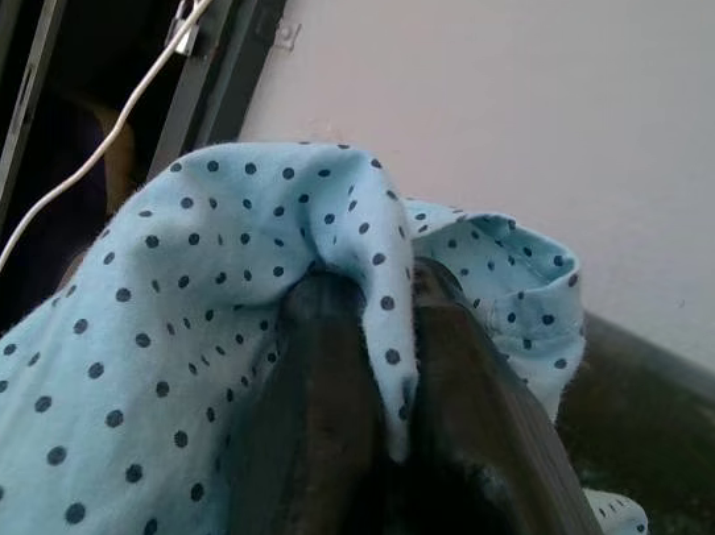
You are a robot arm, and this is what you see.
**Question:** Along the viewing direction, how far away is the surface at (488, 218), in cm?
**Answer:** 10.6 cm

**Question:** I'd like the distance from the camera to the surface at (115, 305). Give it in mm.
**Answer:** 68 mm

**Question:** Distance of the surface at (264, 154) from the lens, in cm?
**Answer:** 9.1 cm

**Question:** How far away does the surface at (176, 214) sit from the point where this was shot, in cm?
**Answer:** 8.1 cm

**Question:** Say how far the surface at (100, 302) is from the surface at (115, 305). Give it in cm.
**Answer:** 0.2 cm

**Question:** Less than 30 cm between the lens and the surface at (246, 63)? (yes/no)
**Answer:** No

